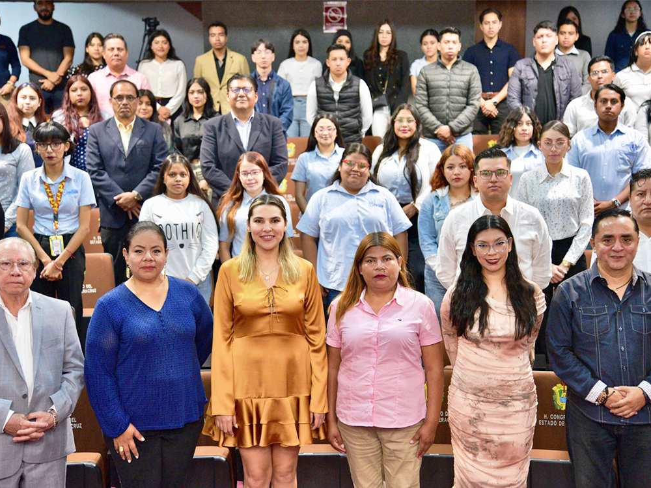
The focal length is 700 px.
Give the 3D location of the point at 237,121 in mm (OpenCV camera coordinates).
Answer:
(-546, -766, 4383)

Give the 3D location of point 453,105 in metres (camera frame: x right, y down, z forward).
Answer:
(1.01, -1.10, 5.55)

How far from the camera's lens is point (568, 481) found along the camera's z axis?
9.30 ft

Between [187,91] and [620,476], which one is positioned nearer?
[620,476]

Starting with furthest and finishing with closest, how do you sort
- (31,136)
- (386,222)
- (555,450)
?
(31,136)
(386,222)
(555,450)

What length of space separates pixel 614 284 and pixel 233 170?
2.47 metres

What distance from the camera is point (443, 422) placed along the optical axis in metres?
3.11

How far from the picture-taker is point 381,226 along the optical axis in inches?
145

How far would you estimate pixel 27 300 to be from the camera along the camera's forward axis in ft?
8.39

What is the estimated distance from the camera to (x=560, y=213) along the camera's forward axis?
3727mm

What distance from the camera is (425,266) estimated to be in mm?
3818

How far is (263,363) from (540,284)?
1.43 metres

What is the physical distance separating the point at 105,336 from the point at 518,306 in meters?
1.46

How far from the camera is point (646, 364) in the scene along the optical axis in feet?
8.26

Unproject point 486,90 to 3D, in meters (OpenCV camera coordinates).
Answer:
(1.43, -1.37, 6.24)

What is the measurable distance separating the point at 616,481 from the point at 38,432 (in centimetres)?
213

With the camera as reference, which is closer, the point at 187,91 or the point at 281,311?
the point at 281,311

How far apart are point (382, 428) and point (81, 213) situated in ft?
7.34

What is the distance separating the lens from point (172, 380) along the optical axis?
97.8 inches

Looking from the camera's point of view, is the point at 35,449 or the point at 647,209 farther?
the point at 647,209

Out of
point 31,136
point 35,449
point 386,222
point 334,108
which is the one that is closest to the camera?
point 35,449

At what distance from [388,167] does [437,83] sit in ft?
4.83

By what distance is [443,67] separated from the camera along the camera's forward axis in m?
5.66
